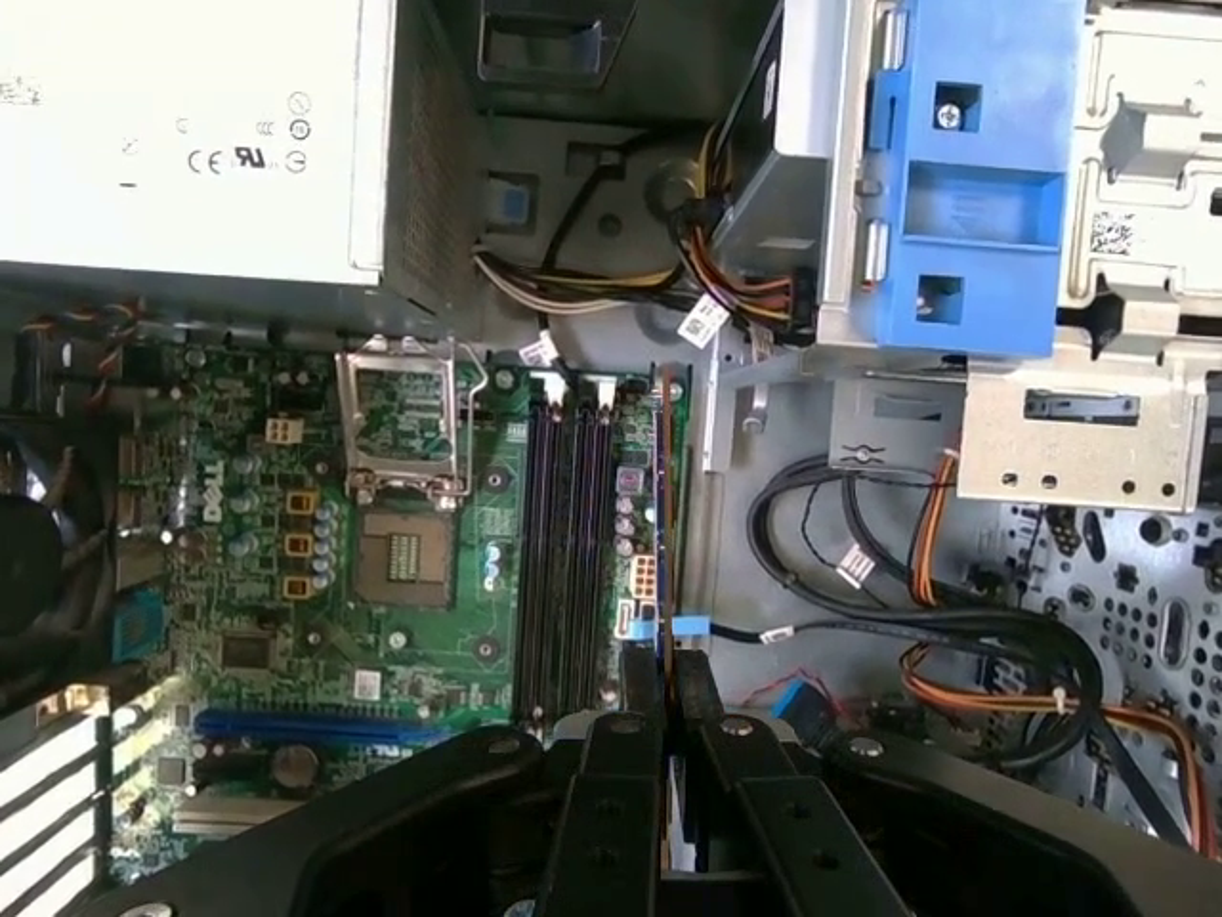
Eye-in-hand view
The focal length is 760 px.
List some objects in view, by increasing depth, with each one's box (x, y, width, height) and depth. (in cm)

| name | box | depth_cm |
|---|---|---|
| white power supply | [0, 0, 479, 313] | 17.8 |
| black cooling fan | [0, 415, 116, 299] | 24.9 |
| orange wire bundle | [21, 302, 122, 107] | 26.7 |
| black cable bundle | [747, 457, 357, 311] | 28.6 |
| orange wire bundle | [909, 449, 50, 159] | 30.1 |
| orange wire bundle | [685, 124, 107, 195] | 30.4 |
| green motherboard | [109, 344, 554, 539] | 33.1 |

